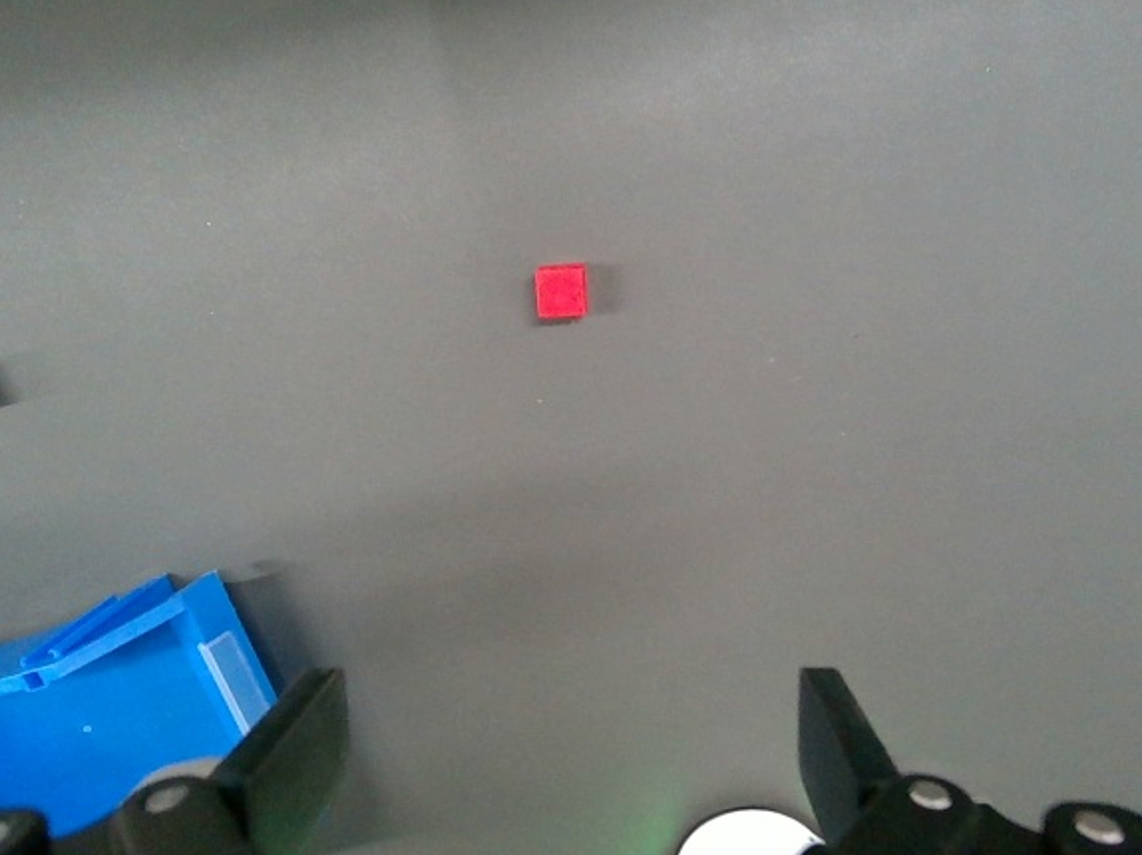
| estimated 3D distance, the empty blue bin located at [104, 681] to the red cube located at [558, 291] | 0.56 metres |
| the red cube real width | 0.04 metres |
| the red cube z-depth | 0.58 metres |
